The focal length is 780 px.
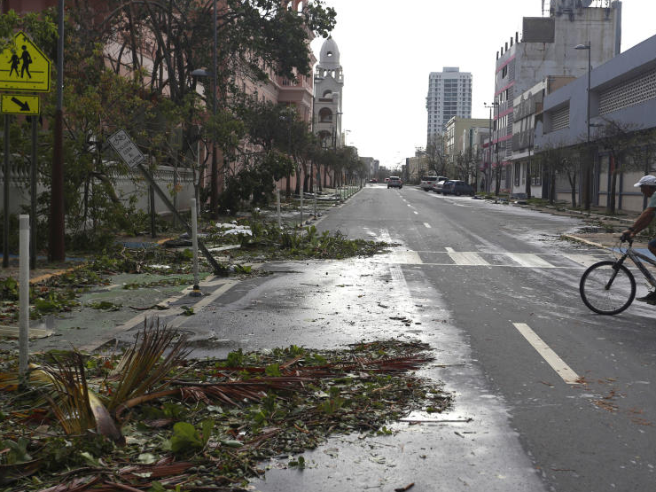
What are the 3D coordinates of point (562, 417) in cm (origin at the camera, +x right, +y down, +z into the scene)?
(166, 121, 548)

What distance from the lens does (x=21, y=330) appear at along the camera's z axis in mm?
6203

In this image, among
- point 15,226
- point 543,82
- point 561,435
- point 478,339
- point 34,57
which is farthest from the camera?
point 543,82

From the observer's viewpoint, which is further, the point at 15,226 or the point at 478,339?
the point at 15,226

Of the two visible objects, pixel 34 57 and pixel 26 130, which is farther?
pixel 26 130

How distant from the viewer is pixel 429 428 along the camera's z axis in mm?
5228

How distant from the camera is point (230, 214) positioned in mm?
31265

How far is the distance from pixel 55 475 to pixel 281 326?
4.65 metres

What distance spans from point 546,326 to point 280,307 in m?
3.40

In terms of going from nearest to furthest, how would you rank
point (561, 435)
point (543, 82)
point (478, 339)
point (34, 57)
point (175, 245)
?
point (561, 435) → point (478, 339) → point (34, 57) → point (175, 245) → point (543, 82)

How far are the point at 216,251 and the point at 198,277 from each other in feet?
19.2

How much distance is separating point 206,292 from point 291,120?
3987cm

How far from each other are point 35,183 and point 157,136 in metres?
5.94

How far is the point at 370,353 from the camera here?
7249 mm

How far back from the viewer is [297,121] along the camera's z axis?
2179 inches

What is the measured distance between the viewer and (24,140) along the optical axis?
51.0 ft

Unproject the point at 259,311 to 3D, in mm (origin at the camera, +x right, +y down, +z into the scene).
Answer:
(-866, 829, 9911)

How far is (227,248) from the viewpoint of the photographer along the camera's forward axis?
18.5 meters

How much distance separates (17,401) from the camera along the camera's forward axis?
18.5ft

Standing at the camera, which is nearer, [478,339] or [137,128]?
[478,339]

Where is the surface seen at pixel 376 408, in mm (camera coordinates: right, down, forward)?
(346, 1160, 5589)

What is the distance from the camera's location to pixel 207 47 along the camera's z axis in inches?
1211

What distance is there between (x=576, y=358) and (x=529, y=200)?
194 ft
